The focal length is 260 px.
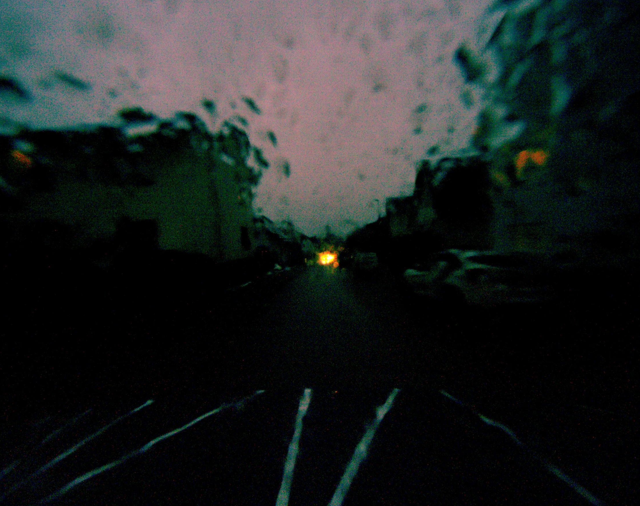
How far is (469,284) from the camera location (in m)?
5.31

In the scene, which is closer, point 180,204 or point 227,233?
point 180,204

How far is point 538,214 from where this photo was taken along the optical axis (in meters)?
8.66

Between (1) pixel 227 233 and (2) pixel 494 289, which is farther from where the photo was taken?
(1) pixel 227 233

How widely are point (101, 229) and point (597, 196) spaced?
1635 cm

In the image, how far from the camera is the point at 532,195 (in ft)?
29.1

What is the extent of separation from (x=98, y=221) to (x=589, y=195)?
16382 millimetres

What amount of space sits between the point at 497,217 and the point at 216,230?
12.5 metres

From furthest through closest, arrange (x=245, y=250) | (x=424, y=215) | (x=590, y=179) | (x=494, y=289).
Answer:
1. (x=424, y=215)
2. (x=245, y=250)
3. (x=590, y=179)
4. (x=494, y=289)

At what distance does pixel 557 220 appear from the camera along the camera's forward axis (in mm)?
8018

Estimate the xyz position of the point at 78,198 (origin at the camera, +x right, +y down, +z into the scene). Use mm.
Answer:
(-9953, -2217, 10321)

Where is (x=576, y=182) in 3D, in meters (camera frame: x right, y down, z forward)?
(6.88, -1.88, 7.45)

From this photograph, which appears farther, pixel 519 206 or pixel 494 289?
pixel 519 206

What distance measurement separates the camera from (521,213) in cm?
933

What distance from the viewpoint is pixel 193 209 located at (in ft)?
36.1

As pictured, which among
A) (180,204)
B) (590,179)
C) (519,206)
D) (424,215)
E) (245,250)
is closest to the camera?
(590,179)

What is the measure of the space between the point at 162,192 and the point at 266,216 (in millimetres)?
41849

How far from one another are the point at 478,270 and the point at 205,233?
429 inches

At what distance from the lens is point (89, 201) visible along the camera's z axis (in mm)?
10302

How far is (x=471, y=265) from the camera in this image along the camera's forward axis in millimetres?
5826

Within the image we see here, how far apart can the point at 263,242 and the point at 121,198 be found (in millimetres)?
28724

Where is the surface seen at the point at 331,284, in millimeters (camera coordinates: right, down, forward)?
(562, 1880, 15437)

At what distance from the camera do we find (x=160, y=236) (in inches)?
405
